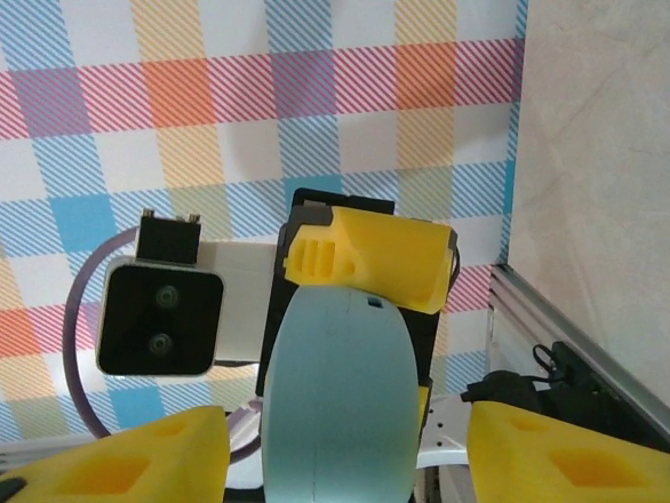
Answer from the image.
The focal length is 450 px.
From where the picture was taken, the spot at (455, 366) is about 83 cm away.
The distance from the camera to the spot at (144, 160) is 66 cm.
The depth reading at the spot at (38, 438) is 82 cm.
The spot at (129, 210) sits 68 cm from the camera.
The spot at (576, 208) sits 50 cm from the camera.
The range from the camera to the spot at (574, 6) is 48 cm.
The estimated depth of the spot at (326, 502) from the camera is 9 cm.
